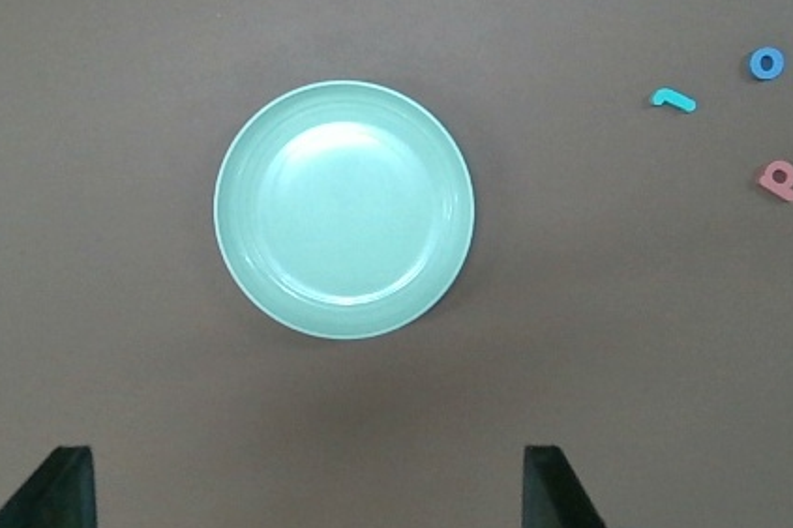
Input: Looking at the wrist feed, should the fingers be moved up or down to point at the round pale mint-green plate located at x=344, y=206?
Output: up
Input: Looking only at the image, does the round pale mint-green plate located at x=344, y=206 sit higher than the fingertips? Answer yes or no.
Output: yes
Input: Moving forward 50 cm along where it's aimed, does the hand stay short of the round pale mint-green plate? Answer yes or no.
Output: no
